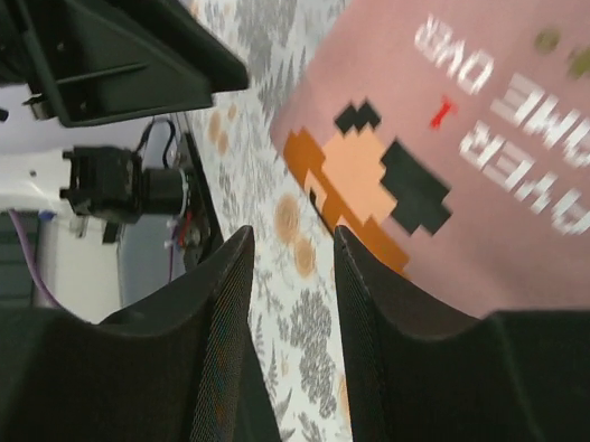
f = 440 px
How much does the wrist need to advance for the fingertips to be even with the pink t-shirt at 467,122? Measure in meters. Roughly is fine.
0.05m
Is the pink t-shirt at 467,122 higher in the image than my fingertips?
Yes
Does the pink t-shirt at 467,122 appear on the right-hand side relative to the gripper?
Yes
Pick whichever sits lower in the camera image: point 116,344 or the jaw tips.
Point 116,344
